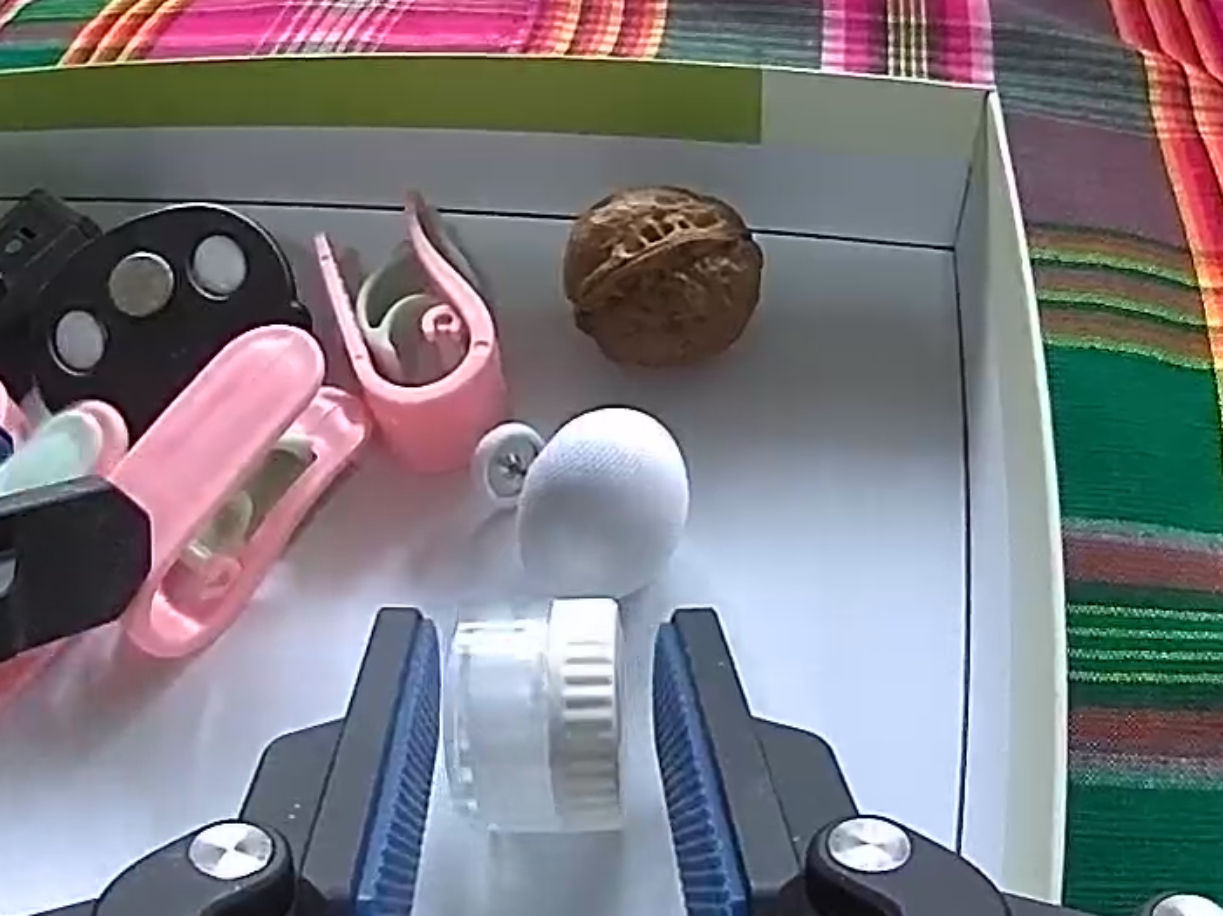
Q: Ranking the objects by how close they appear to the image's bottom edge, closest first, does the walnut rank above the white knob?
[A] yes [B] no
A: B
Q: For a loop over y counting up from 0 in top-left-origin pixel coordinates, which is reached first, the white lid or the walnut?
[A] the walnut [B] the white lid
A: A
